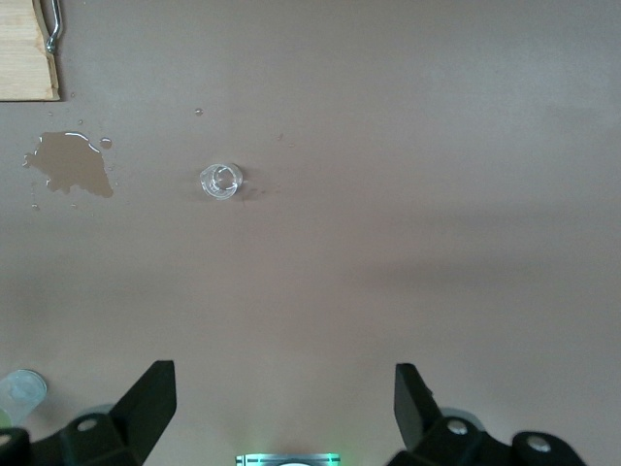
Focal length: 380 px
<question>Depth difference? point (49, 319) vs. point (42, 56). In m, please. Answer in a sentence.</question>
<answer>From the viewpoint, point (49, 319) is farther than point (42, 56) by approximately 0.121 m.</answer>
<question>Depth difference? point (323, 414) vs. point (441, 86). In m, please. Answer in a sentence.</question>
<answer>From the viewpoint, point (323, 414) is farther than point (441, 86) by approximately 0.143 m.</answer>
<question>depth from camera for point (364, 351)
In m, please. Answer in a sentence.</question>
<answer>From where the picture was taken, point (364, 351) is about 0.658 m away.</answer>
